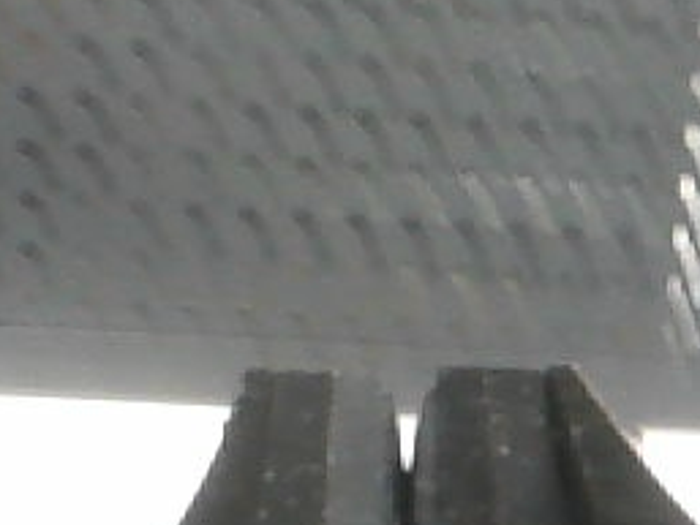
Query: Could you estimate how far the point at x=559, y=436 is from the camera? Answer in a sentence.
Result: It's 10.1 cm away.
Query: Let me know the depth of the point at x=660, y=72. Tell me briefly.
Result: 38.3 cm, roughly.
Query: What's the depth to the point at x=428, y=93? Tell me briefly.
Result: Somewhere near 38.8 cm.
Query: Please give distance of the point at x=469, y=183 from the point at x=284, y=227. Tell me briefly.
Result: Close to 5.7 cm.
Query: Looking at this photo, what's the depth of the point at x=469, y=183? Tell me briefly.
Result: Depth: 39.8 cm.
Query: Along the viewing direction, how far away is the point at x=279, y=322? Tell me briefly.
Result: Somewhere near 41.9 cm.
Query: camera to the point at x=284, y=227 distance pls
Tell me briefly.
Result: Looks like 40.6 cm.
